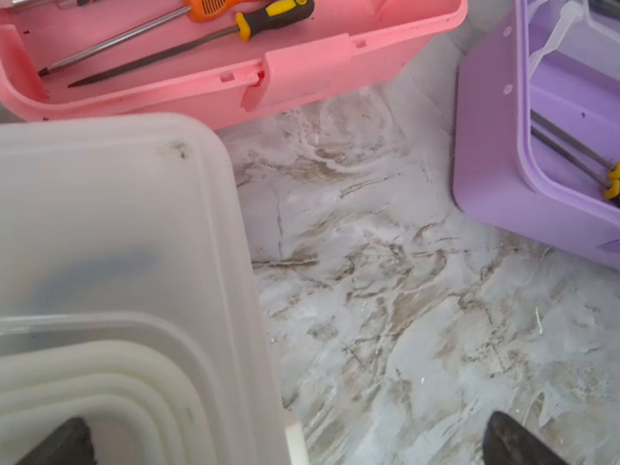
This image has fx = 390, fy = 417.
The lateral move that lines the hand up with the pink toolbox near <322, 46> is 17 mm right.
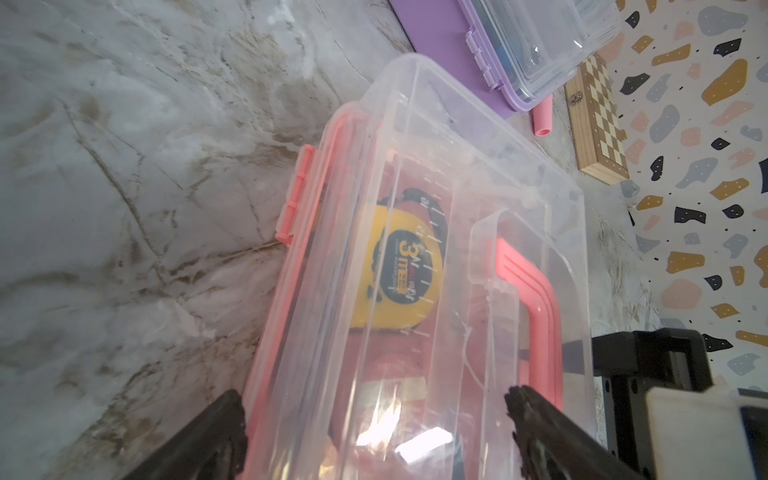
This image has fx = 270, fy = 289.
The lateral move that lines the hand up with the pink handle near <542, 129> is 236 mm right.
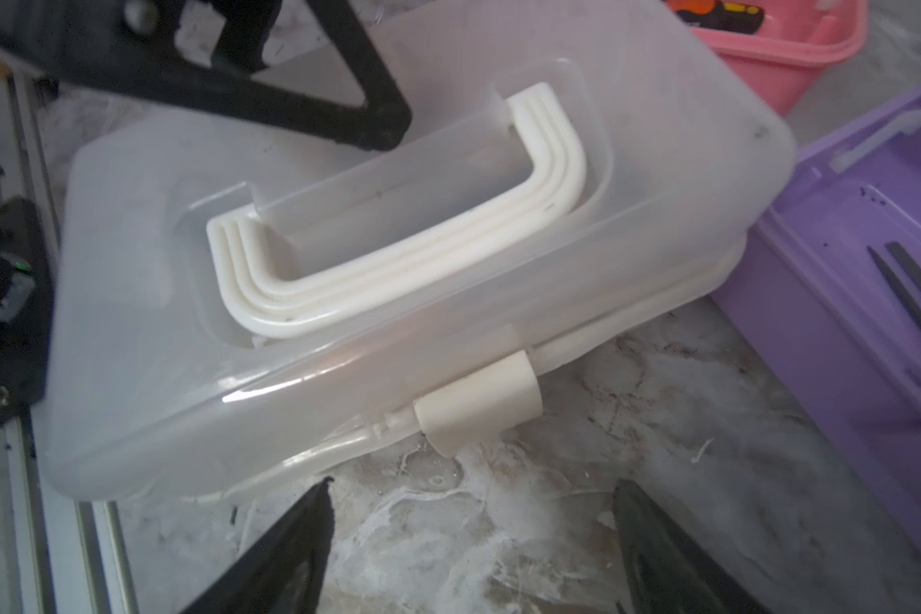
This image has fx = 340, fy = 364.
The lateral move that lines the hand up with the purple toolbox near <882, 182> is 274 mm right.
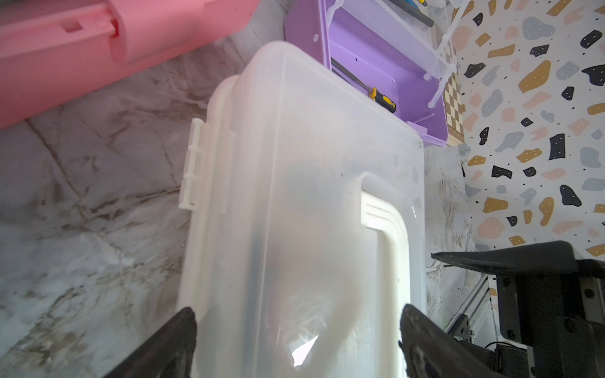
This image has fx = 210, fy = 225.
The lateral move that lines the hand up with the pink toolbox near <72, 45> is 104 mm left.
